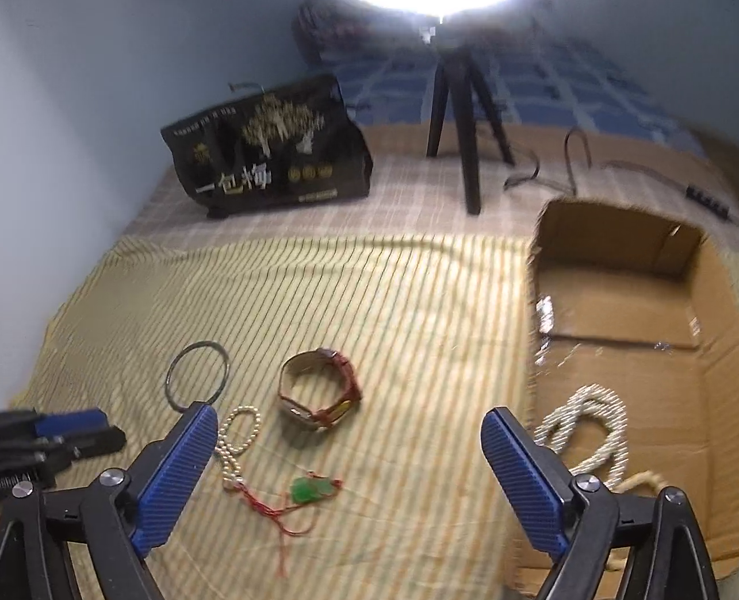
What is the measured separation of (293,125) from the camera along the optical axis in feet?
1.11

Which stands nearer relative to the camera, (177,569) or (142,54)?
(177,569)

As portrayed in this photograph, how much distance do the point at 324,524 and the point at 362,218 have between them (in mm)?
292

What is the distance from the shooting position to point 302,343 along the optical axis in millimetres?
286

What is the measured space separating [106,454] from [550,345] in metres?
0.31

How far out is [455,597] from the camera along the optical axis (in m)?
0.15

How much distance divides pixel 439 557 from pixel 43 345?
0.56m

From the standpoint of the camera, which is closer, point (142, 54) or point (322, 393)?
point (322, 393)

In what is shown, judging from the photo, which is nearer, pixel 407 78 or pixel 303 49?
pixel 407 78

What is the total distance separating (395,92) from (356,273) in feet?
1.70

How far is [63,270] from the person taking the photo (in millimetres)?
391

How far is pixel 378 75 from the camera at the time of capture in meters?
0.75

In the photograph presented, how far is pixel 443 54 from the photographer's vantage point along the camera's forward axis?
27.4cm

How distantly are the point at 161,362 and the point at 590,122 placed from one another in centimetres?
70.9

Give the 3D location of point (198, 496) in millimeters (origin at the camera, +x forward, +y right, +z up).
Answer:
(214, -126, -149)

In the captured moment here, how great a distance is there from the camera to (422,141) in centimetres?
45.6

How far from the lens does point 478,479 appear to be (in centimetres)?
19.2

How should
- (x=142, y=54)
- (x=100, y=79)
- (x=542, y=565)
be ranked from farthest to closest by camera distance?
(x=142, y=54), (x=100, y=79), (x=542, y=565)

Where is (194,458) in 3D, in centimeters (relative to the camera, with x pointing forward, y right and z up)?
(8.6, -5.0, -4.6)

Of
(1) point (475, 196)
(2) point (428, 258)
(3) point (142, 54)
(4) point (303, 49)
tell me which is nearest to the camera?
(2) point (428, 258)

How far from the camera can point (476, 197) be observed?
347mm

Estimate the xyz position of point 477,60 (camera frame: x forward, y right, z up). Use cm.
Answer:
(74.2, 29.4, 62.6)

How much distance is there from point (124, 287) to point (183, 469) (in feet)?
1.36
